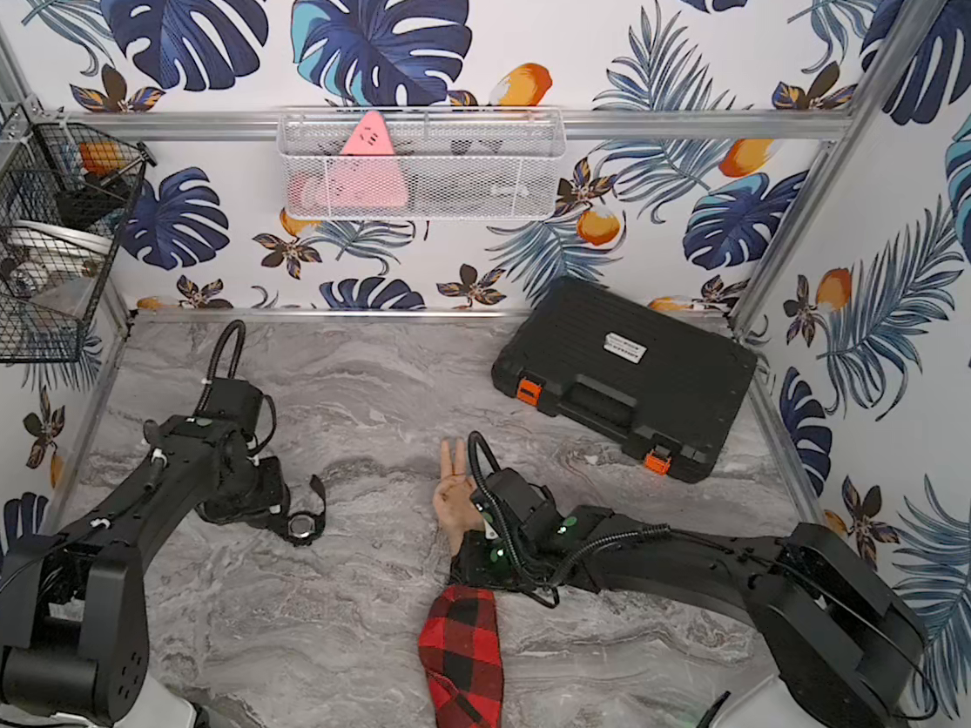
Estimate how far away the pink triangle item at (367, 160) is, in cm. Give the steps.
Physical size ≈ 13.1 cm
Edges: (367, 112), (367, 207)
Apparent size = 207 - 112 = 95 px
Focal length ≈ 650 px
Distance from the camera = focal length × physical size / apparent size = 650 × 13.1 / 95 = 89.6 cm
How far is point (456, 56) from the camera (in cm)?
89.1
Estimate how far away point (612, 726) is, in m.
0.803
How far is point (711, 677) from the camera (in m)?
0.833
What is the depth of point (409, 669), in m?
0.837
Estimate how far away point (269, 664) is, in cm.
84.7
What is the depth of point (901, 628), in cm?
47.5
